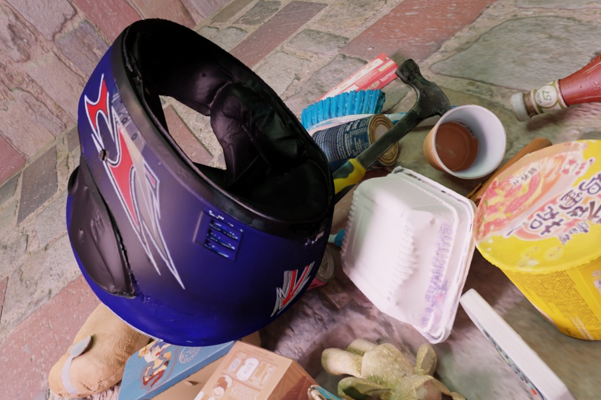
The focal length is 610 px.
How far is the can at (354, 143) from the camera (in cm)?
86.3
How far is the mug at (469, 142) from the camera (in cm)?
69.4
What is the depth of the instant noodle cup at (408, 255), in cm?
59.4
